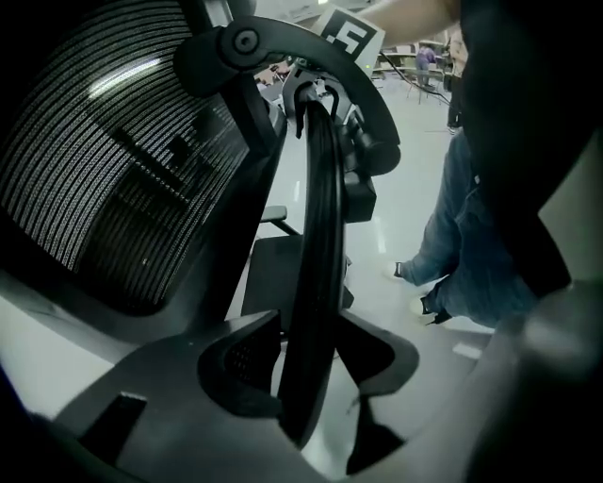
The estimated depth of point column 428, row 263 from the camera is 59.5 cm.
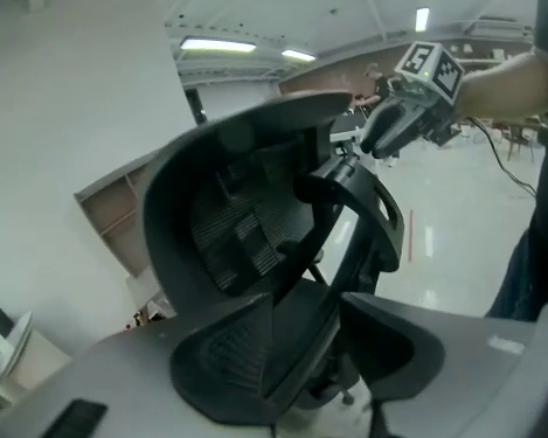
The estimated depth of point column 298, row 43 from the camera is 306.2 cm.
